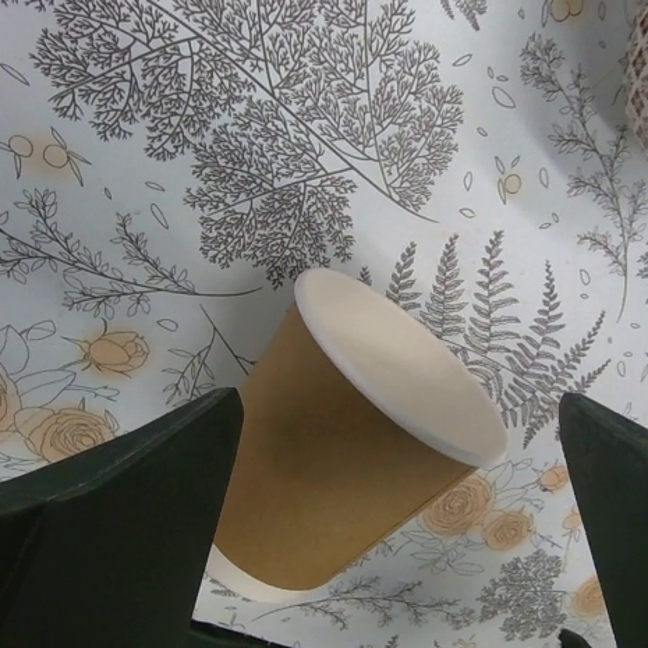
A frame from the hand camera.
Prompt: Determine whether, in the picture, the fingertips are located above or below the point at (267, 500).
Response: Above

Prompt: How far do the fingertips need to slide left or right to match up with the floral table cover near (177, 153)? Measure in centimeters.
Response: Left 7.2 centimeters

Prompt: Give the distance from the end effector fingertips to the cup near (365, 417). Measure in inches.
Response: About 0.4 inches

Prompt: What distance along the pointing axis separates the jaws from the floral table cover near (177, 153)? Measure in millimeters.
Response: About 76 millimeters

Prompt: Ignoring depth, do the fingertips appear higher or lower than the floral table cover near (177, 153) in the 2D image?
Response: Lower

